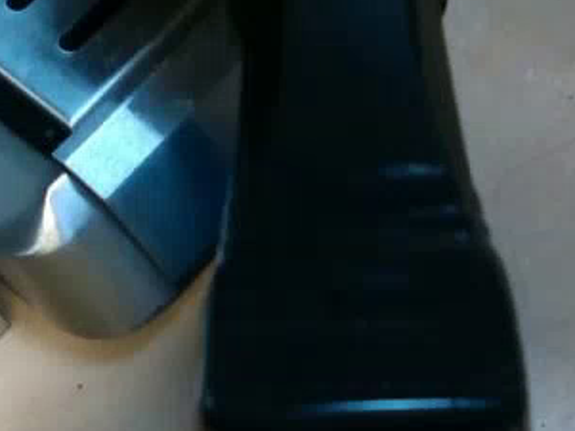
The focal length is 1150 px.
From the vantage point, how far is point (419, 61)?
11.7 cm

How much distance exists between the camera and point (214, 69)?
247mm

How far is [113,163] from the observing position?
24.1 cm

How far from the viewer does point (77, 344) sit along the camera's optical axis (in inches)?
11.08

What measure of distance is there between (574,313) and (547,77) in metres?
0.064

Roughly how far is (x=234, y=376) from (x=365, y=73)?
0.132 feet

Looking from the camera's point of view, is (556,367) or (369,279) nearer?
(369,279)

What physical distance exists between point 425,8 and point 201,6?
132 millimetres

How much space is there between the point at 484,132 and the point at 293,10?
0.175m

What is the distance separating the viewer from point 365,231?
10.0cm

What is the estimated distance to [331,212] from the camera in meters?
0.102

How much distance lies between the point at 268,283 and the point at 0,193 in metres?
0.156

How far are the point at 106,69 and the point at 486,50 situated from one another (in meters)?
0.106

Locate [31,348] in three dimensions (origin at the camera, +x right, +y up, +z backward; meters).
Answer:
(-0.062, -0.032, -0.283)

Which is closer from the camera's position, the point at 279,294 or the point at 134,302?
the point at 279,294

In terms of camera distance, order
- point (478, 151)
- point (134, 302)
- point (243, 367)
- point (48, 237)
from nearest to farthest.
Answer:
1. point (243, 367)
2. point (48, 237)
3. point (134, 302)
4. point (478, 151)

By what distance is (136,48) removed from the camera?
0.248 metres

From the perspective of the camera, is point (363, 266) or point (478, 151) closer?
point (363, 266)

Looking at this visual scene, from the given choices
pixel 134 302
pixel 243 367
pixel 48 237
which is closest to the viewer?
pixel 243 367

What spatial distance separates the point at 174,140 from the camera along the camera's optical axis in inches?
9.64

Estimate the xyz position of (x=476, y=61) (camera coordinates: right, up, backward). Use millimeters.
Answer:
(49, 39, -301)

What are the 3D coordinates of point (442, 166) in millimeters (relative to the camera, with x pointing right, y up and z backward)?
(14, 4, -105)

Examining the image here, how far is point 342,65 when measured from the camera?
0.118 m
